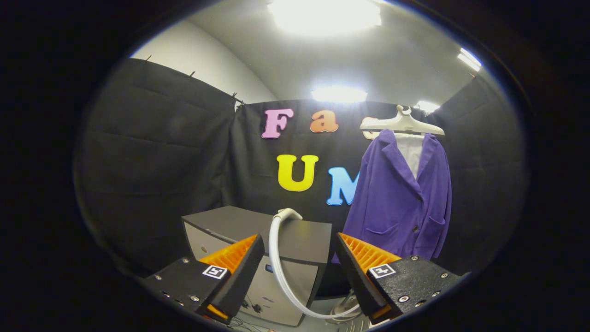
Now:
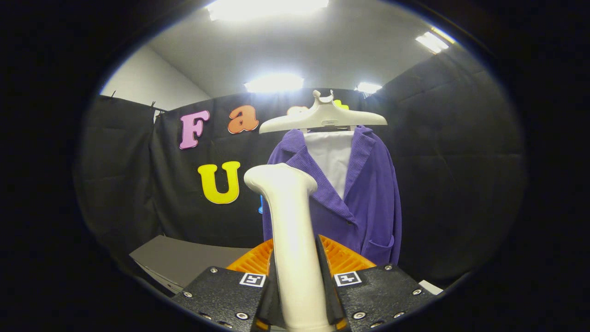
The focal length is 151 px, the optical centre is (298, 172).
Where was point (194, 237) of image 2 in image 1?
hidden
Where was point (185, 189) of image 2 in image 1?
[260, 173]
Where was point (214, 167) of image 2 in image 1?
[293, 157]
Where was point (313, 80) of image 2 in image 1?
[376, 95]
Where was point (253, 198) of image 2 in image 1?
[324, 190]
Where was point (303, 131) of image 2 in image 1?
[393, 131]
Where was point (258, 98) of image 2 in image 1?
[337, 105]
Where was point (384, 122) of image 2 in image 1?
[443, 133]
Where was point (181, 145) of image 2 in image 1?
[264, 135]
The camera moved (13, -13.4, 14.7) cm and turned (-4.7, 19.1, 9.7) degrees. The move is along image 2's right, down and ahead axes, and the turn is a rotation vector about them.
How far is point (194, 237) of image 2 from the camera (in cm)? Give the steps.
Match in image 1: hidden, so can't triangulate
Depth: about 80.5 cm
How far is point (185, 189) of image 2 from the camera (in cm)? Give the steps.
Match in image 1: (260, 173)
Lens distortion: too large to triangulate
Depth: about 82.2 cm
